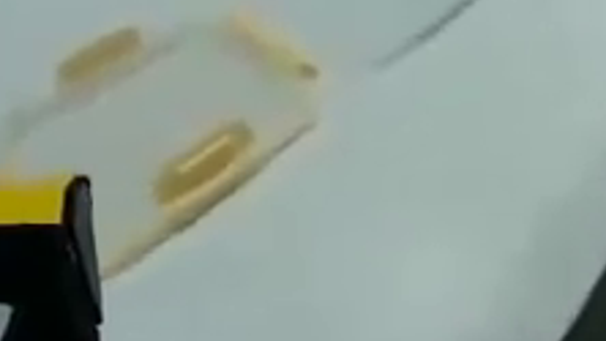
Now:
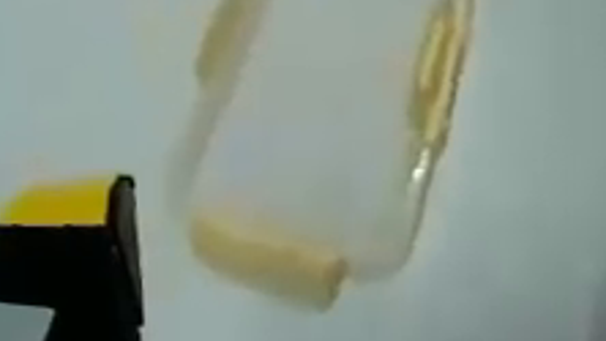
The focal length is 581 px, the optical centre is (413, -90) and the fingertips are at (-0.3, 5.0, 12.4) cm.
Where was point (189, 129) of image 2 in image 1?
[33, 107]
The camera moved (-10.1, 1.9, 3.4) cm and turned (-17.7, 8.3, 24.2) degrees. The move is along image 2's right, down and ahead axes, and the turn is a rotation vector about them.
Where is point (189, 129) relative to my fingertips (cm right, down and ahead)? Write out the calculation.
Match in image 1: (33, 107)
Lens distortion: too large to triangulate
Depth: about 23.9 cm
Right of the camera: about -10.3 cm
Down from the camera: about 10.0 cm
Offset = (right, down, depth) - fingertips = (-10.3, 10.0, 23.9) - (-0.3, 5.0, 12.4) = (-10.0, 5.0, 11.5) cm
Between the fingers? no
